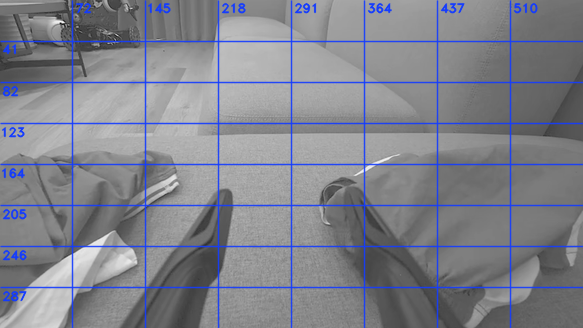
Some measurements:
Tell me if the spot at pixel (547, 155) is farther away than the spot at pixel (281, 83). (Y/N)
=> N
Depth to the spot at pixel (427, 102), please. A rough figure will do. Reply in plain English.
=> From the viewpoint of this photo, the spot at pixel (427, 102) is 77 cm away.
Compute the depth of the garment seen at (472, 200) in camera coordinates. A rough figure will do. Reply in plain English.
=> In camera coordinates, the garment seen at (472, 200) has a depth of 22 cm.
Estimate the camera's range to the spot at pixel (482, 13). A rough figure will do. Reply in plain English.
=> In this image, the depth of the spot at pixel (482, 13) is roughly 62 cm.
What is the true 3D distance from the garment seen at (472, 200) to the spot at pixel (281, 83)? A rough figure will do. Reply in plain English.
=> The 3D distance between the garment seen at (472, 200) and the spot at pixel (281, 83) comes to 59 cm.
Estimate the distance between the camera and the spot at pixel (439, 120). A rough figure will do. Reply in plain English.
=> From the lens, the spot at pixel (439, 120) is about 74 cm away.
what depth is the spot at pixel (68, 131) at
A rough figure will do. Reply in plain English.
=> The camera is separated from the spot at pixel (68, 131) by 120 cm.
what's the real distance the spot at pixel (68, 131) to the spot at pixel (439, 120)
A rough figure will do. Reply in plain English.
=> The spot at pixel (68, 131) and the spot at pixel (439, 120) are 143 cm apart.
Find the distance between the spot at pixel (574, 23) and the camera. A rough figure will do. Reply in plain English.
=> In camera coordinates, the spot at pixel (574, 23) has a depth of 59 cm.
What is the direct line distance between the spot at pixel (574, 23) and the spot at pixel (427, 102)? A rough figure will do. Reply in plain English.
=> distance from the spot at pixel (574, 23) to the spot at pixel (427, 102) is roughly 33 cm
